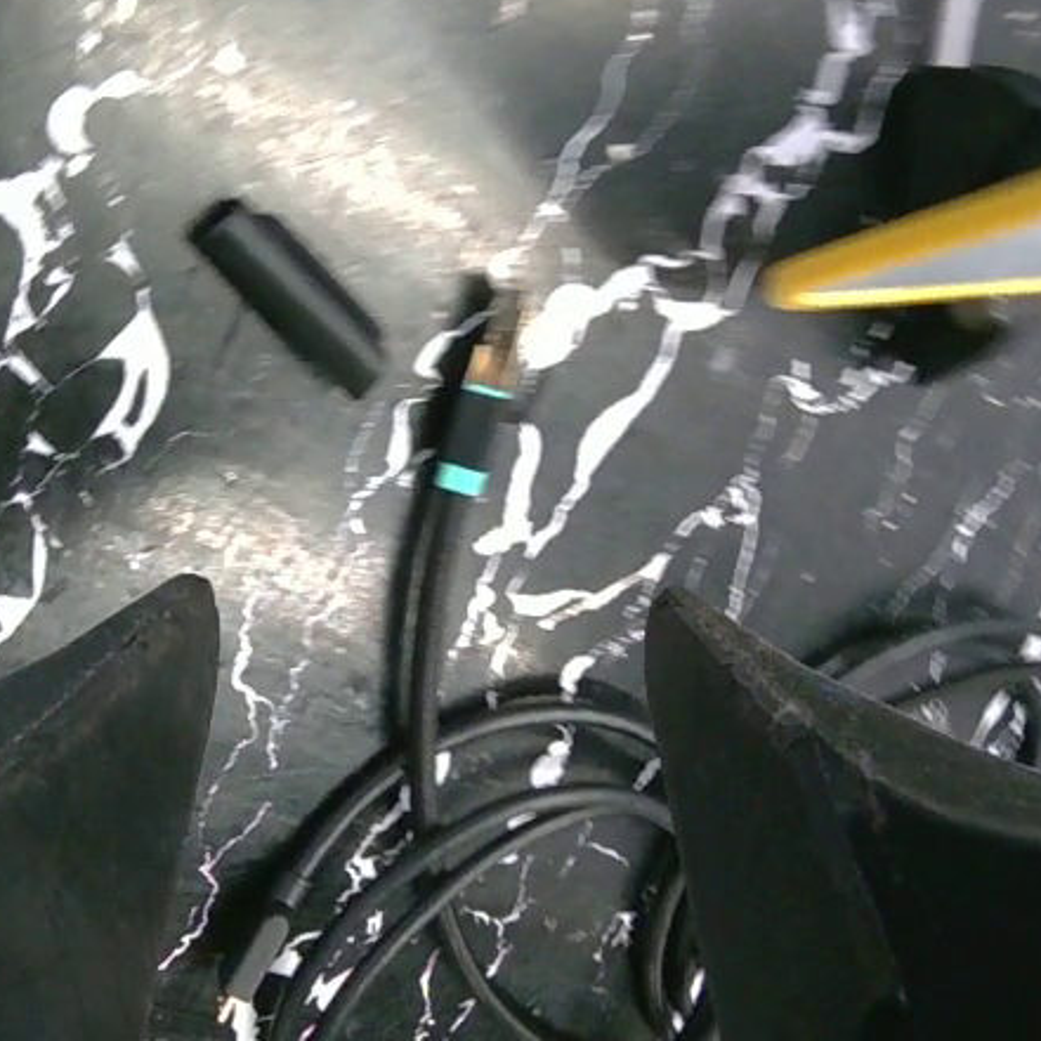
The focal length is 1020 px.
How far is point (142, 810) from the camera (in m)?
0.11
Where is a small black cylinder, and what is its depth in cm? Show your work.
Location: (286, 298)
Opposite edges: (210, 206), (375, 381)
Size in the image = √((375 − 210)² + (381 − 206)²) = 241 px
Physical size ≈ 4.3 cm
Distance = focal length × physical size / size in the image = 1020 × 4.3 / 241 = 18.2 cm
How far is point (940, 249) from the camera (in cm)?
16.2
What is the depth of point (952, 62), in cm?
23.6
